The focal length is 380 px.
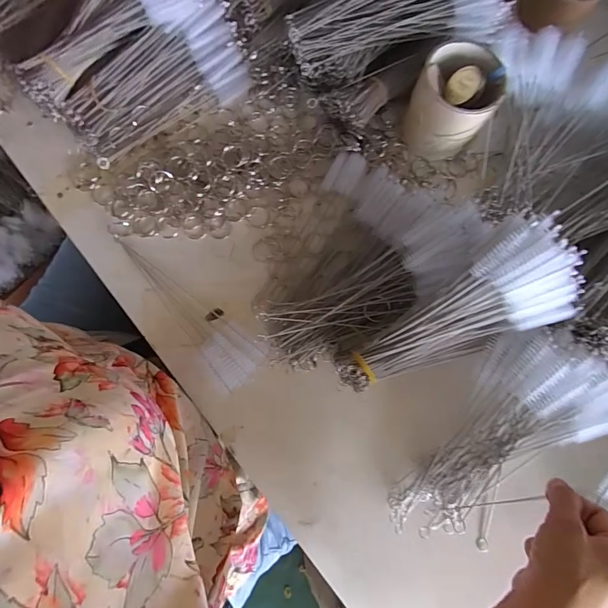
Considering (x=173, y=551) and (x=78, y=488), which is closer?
(x=78, y=488)

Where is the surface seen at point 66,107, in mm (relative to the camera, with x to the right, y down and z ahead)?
(-249, -206, 397)

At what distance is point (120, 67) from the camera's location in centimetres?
40.5

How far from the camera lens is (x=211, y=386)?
36.2cm

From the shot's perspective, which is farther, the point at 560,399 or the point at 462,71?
the point at 462,71

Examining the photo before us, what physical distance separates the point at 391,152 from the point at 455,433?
0.30 meters

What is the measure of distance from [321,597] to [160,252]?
955mm

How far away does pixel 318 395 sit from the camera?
1.222ft

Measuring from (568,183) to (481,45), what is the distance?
167 millimetres

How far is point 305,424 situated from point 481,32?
1.395 feet

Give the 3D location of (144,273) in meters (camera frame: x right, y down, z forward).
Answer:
(-0.162, -0.031, 0.384)

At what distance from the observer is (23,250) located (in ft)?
2.12

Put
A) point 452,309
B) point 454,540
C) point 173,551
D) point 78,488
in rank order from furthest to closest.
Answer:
point 454,540, point 452,309, point 173,551, point 78,488

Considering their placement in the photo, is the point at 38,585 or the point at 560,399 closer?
the point at 38,585

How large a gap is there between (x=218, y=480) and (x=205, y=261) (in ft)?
0.69

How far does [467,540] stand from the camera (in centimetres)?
35.6

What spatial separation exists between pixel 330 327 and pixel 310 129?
0.23 m

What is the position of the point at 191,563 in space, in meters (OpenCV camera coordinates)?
(-0.063, 0.145, 0.211)

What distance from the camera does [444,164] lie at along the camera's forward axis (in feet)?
1.42

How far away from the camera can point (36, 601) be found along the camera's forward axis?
0.467 ft

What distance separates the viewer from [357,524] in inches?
13.87

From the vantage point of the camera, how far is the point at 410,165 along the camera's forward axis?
1.418 feet

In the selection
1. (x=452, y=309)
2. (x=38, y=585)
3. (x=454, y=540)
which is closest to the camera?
(x=38, y=585)
